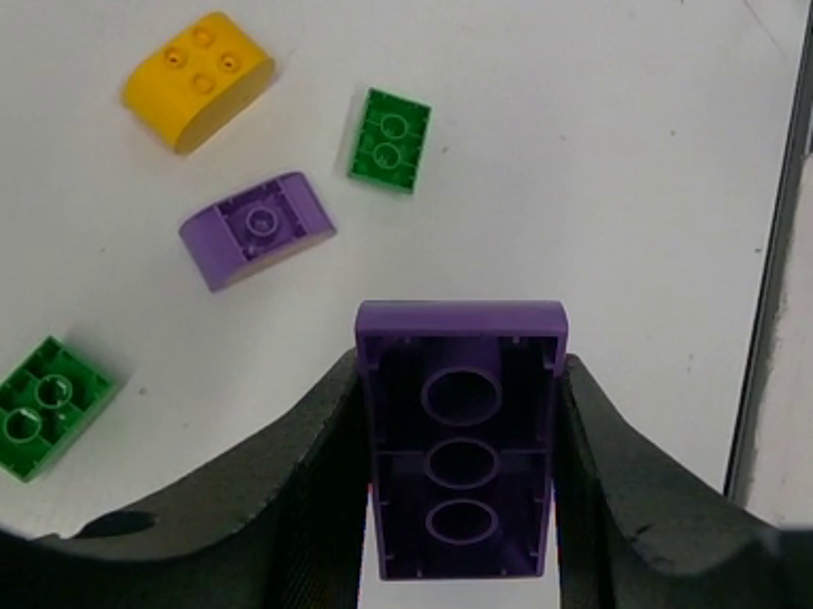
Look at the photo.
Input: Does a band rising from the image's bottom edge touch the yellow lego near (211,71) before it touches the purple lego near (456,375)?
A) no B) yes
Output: A
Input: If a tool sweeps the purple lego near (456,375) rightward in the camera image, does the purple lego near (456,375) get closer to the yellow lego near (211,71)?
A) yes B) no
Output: B
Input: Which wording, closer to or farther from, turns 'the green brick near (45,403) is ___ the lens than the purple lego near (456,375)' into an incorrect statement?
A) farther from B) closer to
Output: B
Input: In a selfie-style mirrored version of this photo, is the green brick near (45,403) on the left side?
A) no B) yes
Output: A
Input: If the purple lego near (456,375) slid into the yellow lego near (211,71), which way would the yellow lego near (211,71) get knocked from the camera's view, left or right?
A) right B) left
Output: B
